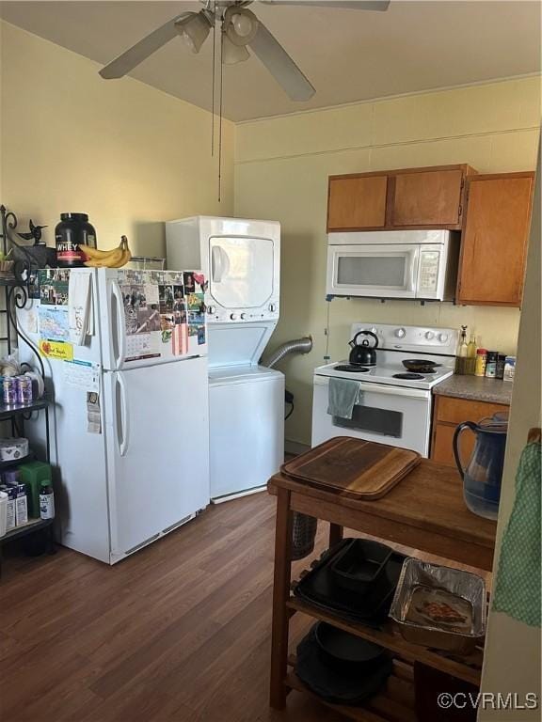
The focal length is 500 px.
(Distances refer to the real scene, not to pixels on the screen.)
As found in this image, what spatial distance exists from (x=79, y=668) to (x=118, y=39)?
119 inches

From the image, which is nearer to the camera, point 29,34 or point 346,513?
point 346,513

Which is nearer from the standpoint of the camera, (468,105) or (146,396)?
(146,396)

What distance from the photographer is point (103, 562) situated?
2.62m

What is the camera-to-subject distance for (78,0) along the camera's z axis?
2289 millimetres

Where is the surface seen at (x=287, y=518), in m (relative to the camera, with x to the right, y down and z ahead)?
(0.05, 0.52, 1.66)

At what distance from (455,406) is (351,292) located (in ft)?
3.39

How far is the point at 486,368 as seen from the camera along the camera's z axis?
3271mm

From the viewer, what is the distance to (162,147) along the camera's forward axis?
3.54 metres

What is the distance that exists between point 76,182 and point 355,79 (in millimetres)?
1855

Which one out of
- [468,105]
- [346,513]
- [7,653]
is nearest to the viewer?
[346,513]

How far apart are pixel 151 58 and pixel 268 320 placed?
1757 millimetres

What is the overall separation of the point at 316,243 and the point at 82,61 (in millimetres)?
1981

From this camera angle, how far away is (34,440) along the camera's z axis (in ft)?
9.29

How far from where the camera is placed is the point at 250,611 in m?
2.29

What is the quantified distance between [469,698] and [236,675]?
876mm

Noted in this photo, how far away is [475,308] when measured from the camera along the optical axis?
3330 millimetres

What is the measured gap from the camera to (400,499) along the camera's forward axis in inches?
58.1

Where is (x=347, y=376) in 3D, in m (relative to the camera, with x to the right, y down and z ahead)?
(0.50, 0.10, 3.25)

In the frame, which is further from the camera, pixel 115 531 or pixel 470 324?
pixel 470 324

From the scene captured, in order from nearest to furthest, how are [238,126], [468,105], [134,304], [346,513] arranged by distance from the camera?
[346,513] < [134,304] < [468,105] < [238,126]

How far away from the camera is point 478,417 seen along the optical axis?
2.83 m

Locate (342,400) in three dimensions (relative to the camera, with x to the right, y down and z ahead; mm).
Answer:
(459, 259, 3223)
